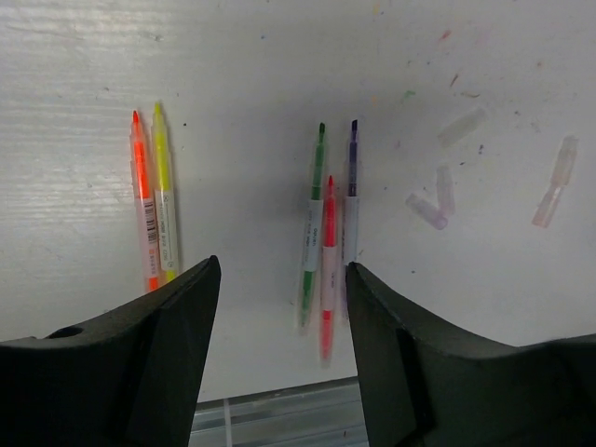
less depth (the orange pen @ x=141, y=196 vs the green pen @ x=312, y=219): The orange pen.
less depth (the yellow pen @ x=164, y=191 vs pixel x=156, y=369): Pixel x=156, y=369.
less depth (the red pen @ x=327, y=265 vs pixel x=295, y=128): Pixel x=295, y=128.
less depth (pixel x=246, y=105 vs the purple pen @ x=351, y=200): Pixel x=246, y=105.
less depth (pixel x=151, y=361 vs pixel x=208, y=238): Pixel x=151, y=361.
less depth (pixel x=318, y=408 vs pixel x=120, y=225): Pixel x=120, y=225.
